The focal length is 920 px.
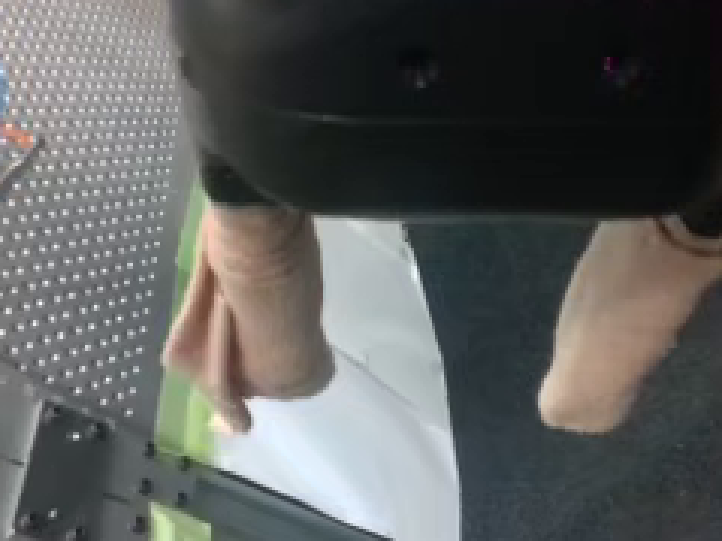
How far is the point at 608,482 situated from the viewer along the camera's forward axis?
2.530ft

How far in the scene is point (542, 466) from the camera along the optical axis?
846 mm

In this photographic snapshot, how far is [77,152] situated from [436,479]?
44.6 cm

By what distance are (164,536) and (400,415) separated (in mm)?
338

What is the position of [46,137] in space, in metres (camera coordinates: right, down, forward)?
(-0.258, -0.109, 0.773)

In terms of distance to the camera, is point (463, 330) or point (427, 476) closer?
point (427, 476)

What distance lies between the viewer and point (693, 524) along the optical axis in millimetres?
690

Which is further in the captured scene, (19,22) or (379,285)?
(379,285)

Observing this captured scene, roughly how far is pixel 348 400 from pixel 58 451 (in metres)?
0.321

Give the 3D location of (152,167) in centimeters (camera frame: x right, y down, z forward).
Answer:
(-18.9, -9.3, 84.8)

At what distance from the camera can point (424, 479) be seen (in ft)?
2.866

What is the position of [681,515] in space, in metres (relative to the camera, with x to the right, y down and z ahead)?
(0.249, 0.190, 0.701)

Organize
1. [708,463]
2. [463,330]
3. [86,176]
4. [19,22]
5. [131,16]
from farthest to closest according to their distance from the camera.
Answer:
[463,330] → [131,16] → [19,22] → [86,176] → [708,463]

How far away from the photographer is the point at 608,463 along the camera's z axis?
782mm

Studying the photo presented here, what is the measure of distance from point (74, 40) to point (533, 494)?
0.600 m

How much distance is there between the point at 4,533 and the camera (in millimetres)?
542

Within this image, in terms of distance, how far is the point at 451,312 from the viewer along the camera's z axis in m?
1.078

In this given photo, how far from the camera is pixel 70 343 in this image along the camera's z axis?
0.661 m

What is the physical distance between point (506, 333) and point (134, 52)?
0.486m

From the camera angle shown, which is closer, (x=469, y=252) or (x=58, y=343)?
(x=58, y=343)

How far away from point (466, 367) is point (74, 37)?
0.521 metres

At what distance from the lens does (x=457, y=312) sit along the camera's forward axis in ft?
3.512

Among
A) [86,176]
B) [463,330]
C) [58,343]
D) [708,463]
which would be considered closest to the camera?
[58,343]
